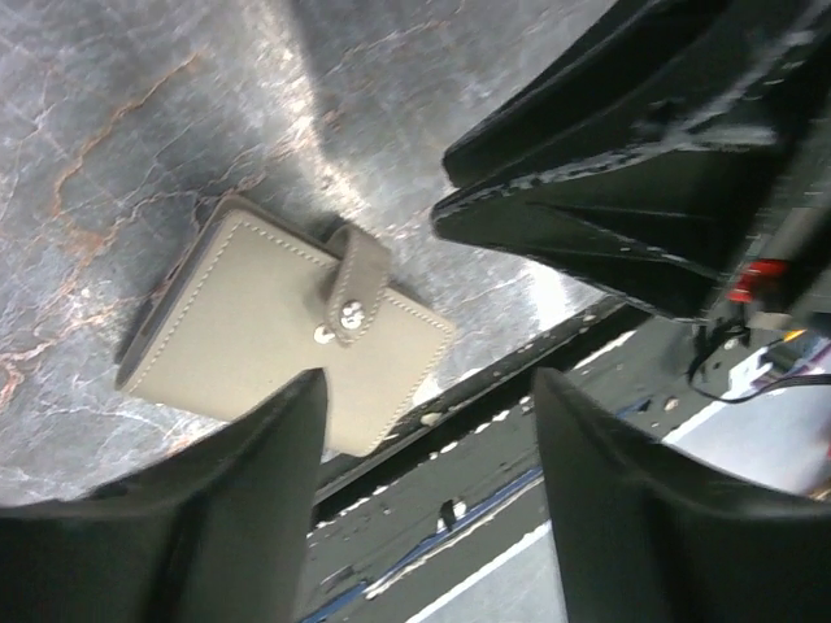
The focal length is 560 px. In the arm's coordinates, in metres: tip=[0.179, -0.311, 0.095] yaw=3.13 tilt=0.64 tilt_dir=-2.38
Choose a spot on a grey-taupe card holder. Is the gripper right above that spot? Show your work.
Grey-taupe card holder: pixel (281, 305)
Where the gripper would land: (347, 297)
Error right in the image ≈ -0.022 m
Error up in the image ≈ -0.002 m
Image right, in the arm's axes = (cos(yaw), sin(yaw)) = (cos(3.13), sin(3.13)) = (-1.000, 0.012)
Image up, in the arm's axes = (-sin(yaw), cos(yaw)) = (-0.012, -1.000)
Move = error right · image right + error up · image up = -0.022 · (-1.000, 0.012) + (-0.002) · (-0.012, -1.000) = (0.022, 0.002) m
Target = tip + move = (0.179, -0.311) + (0.022, 0.002) = (0.201, -0.309) m
Length of the move = √(0.022² + 0.002²) = 0.022 m
Lined up (within 0.02 m)? 0.022 ≥ 0.02, so no
